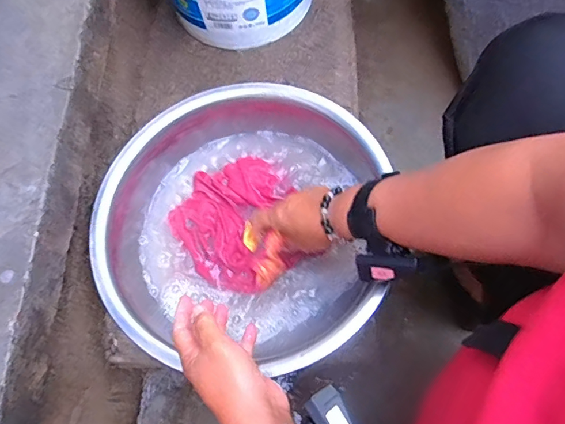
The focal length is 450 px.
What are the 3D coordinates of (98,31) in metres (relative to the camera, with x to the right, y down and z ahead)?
(-0.246, -0.241, 0.597)

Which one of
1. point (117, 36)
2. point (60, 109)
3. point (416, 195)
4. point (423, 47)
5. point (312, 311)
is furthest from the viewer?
point (423, 47)

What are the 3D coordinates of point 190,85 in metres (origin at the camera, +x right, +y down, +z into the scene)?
(-0.159, -0.219, 0.771)

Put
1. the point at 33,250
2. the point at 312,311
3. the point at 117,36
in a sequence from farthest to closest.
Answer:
the point at 117,36 > the point at 312,311 > the point at 33,250

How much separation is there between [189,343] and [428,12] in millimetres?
948

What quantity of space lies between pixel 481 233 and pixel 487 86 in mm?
128

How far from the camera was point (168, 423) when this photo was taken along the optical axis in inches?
28.43

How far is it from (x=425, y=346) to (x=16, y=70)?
28.21 inches

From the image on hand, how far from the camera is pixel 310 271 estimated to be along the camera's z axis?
61.2 centimetres

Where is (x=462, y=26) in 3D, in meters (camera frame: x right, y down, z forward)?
(0.322, -0.331, 0.795)

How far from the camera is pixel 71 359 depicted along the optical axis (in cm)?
55.7

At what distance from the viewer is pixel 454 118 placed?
413mm

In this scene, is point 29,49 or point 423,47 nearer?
point 29,49

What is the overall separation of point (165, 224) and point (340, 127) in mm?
284

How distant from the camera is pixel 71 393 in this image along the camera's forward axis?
55.4cm

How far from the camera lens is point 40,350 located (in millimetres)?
465

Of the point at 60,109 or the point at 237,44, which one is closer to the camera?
the point at 60,109

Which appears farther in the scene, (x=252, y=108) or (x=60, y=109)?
(x=252, y=108)

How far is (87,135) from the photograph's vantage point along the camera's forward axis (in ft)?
1.859

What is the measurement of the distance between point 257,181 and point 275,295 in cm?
16.5

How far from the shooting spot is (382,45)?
0.979m

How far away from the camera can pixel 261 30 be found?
75.8cm

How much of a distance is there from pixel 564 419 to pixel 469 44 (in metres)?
0.744
